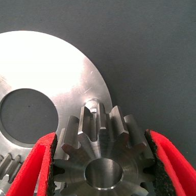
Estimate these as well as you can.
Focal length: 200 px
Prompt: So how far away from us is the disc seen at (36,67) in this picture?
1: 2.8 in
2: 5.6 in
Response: 2

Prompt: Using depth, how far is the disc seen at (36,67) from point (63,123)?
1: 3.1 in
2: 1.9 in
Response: 2

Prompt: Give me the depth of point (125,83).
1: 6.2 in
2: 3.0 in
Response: 1

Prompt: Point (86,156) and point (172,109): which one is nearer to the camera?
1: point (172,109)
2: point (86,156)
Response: 2

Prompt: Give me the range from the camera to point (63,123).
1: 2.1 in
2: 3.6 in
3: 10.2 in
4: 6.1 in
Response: 4

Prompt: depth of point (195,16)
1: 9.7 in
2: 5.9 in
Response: 2

